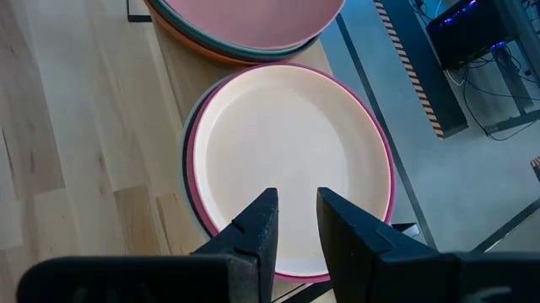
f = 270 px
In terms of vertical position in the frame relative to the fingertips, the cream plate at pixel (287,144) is further up.
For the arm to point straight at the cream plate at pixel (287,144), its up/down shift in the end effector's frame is 2.9cm down.
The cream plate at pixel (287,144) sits 15.4cm from the gripper's fingertips.
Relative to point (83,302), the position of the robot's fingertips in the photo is higher.
